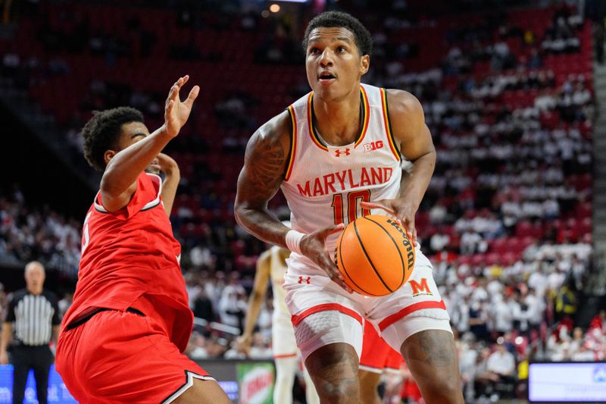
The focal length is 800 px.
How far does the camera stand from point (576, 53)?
77.1 feet

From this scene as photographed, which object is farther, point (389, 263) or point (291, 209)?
point (291, 209)

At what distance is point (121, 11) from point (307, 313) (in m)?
23.1

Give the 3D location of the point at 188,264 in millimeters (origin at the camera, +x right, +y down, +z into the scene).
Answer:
(-2686, 1454, 18766)

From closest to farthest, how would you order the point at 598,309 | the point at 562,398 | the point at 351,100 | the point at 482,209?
1. the point at 351,100
2. the point at 562,398
3. the point at 598,309
4. the point at 482,209

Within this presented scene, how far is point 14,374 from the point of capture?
28.1 feet

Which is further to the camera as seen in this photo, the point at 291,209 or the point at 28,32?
the point at 28,32

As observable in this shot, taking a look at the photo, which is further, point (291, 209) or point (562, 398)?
point (562, 398)

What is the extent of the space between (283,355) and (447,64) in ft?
64.7

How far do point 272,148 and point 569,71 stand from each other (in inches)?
834

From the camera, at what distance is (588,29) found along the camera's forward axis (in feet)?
77.6

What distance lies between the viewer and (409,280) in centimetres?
412

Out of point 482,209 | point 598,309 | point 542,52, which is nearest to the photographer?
point 598,309

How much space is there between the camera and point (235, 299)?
17.2m

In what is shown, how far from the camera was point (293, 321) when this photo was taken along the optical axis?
4.16 m

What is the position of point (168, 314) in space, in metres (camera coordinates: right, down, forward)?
(-0.65, 0.54, 3.86)

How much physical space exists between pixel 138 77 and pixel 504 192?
37.0 feet

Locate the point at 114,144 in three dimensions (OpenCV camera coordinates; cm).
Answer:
(-95, -29, 403)

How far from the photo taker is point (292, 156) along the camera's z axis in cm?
409

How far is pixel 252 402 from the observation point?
952 centimetres

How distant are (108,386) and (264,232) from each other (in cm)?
107

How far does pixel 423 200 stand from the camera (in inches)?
845

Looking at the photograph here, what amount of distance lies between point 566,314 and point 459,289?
2.14 m
